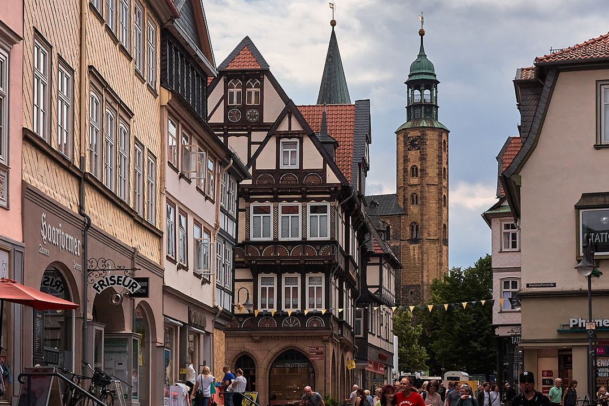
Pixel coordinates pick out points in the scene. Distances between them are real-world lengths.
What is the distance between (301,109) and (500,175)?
94.3 feet

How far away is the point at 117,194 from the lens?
26126mm

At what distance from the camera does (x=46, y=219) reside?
20.3 meters

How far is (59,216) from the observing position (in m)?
21.2

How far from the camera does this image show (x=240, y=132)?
58.4 m

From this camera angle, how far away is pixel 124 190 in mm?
26983

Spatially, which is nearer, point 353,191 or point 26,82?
point 26,82

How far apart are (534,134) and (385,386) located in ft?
69.3

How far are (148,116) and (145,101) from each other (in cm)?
56

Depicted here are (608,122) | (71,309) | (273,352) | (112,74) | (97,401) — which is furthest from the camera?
(273,352)

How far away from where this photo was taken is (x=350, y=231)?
65.4 metres

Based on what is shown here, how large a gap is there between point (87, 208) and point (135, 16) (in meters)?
6.80

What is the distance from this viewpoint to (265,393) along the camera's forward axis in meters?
57.9

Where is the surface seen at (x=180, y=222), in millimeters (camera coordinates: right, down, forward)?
(-3525, 545, 34396)

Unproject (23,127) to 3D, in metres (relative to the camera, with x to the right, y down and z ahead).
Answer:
(-4.48, -1.20, 19.27)

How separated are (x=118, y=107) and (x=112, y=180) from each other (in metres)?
1.76

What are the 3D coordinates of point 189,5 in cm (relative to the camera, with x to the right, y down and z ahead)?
(-344, -592, 3606)

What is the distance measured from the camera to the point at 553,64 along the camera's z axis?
1506 inches

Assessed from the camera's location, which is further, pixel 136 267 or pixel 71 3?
pixel 136 267

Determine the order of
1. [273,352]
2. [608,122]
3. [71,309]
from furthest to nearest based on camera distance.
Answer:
1. [273,352]
2. [608,122]
3. [71,309]

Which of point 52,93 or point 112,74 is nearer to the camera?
point 52,93

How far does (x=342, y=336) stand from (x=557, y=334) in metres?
24.5

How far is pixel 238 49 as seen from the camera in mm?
59960
